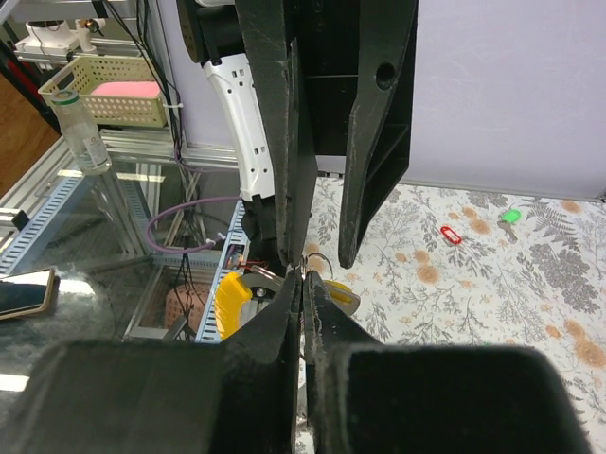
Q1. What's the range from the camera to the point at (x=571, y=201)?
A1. 31.8 inches

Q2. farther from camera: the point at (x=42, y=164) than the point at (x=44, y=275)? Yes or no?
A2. yes

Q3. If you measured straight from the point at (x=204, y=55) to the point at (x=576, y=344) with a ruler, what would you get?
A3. 27.2 inches

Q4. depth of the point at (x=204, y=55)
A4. 18.5 inches

